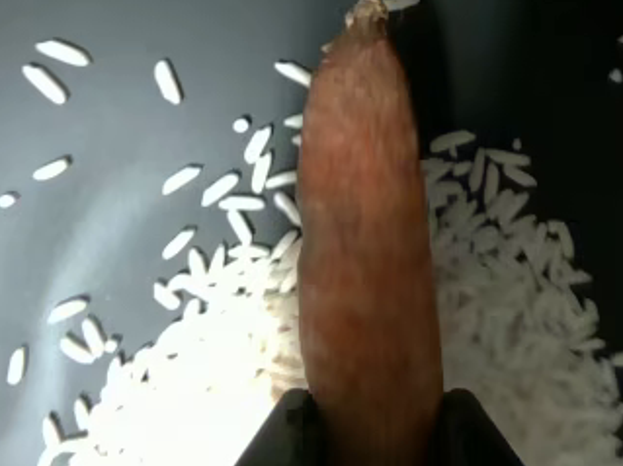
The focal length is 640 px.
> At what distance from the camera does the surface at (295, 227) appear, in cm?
10.4
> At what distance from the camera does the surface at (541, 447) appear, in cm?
11.1
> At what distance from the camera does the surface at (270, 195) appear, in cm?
10.2
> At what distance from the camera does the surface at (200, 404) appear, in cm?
11.4
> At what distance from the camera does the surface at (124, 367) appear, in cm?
11.3
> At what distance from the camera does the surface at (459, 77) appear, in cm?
9.6
